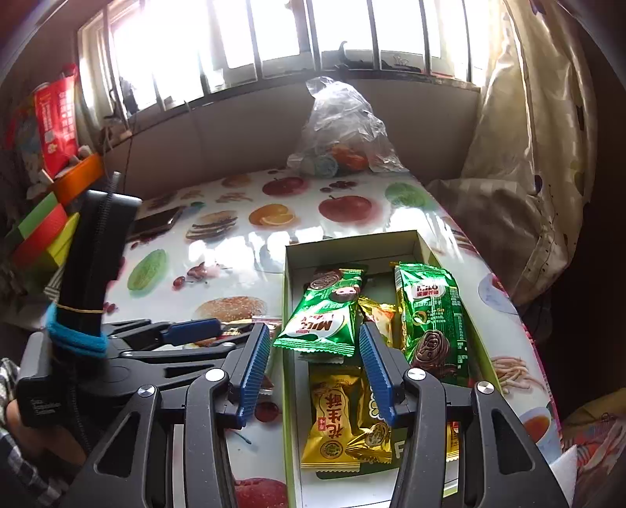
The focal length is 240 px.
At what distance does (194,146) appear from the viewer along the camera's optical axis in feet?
1.68

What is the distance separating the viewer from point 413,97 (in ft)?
1.47

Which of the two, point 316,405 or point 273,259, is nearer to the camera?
point 316,405

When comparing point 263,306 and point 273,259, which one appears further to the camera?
point 273,259

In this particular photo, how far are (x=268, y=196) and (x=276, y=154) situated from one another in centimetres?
18.4

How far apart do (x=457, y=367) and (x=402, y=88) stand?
1.965ft

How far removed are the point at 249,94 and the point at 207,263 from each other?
42.6 cm

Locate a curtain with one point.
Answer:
(528, 136)

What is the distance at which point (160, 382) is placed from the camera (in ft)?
0.25

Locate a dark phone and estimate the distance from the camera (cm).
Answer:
(155,222), 41.2 cm

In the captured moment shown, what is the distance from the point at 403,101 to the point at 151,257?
638 millimetres

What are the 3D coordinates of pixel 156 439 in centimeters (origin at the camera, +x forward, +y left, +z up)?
(4.7, 4.7, -5.2)

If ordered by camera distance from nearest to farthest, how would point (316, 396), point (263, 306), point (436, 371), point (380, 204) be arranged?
1. point (436, 371)
2. point (316, 396)
3. point (263, 306)
4. point (380, 204)

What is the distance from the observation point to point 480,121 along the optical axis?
1.388ft

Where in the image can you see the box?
(290, 297)

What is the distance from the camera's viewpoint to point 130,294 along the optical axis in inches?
10.93

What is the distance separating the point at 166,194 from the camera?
0.55m

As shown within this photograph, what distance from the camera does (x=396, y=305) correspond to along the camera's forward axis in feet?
0.69

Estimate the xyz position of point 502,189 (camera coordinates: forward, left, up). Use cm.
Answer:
(39.8, -43.0, 17.3)

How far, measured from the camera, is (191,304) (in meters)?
0.25
